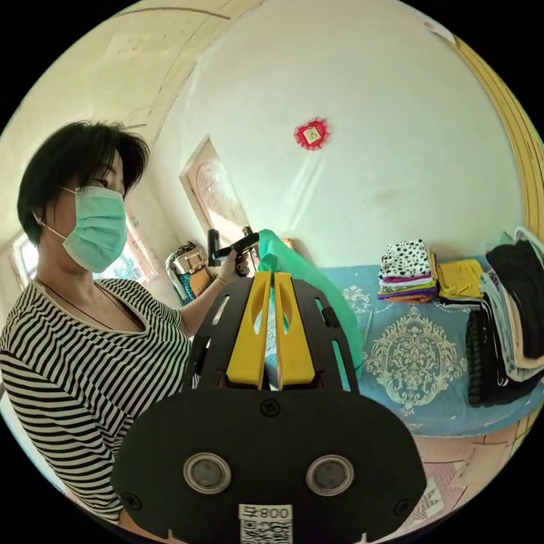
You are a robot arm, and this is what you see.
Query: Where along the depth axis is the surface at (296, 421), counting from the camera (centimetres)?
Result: 3.9 cm.
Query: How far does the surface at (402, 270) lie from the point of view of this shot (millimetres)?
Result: 715 mm.
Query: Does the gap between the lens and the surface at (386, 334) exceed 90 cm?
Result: No.
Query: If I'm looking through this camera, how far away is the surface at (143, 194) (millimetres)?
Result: 2429 mm.
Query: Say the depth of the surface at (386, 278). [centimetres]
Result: 75.5 cm.
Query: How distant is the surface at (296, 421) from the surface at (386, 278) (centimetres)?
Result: 91.8 cm.
